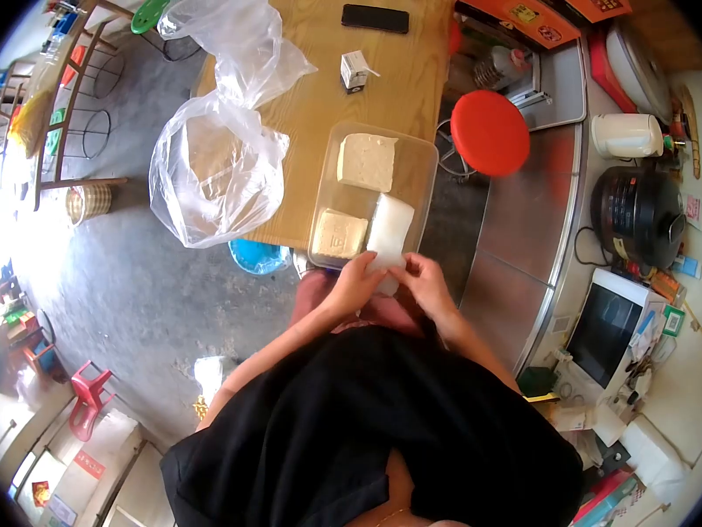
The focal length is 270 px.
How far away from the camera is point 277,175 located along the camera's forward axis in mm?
396

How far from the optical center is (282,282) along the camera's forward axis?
4.555 ft

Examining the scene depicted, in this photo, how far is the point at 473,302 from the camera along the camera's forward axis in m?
1.17

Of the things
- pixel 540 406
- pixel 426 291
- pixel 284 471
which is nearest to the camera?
pixel 284 471

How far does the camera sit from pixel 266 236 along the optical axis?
1.988ft

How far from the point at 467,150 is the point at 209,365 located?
166.3cm

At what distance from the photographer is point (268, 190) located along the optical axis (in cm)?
42.5

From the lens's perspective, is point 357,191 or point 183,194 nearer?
point 183,194

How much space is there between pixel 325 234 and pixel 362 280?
0.555 ft

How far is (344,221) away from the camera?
1.790 ft

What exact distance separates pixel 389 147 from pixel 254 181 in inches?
10.06

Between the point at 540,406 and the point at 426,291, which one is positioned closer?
the point at 426,291

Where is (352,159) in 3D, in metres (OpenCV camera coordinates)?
(0.003, -0.196, 0.484)

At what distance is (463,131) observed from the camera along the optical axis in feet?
2.48

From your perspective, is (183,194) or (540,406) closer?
(183,194)

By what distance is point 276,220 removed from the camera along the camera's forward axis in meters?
0.59

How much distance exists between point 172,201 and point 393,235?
1.299 ft

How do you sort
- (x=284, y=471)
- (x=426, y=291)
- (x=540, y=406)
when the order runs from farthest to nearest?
1. (x=540, y=406)
2. (x=426, y=291)
3. (x=284, y=471)

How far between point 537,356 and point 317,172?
2.799 ft

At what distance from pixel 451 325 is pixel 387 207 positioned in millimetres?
253

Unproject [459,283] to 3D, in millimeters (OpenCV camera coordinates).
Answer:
(623, 115, 1472)

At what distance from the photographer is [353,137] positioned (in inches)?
18.41

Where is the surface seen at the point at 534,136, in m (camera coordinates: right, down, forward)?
(0.743, -0.521, 0.817)
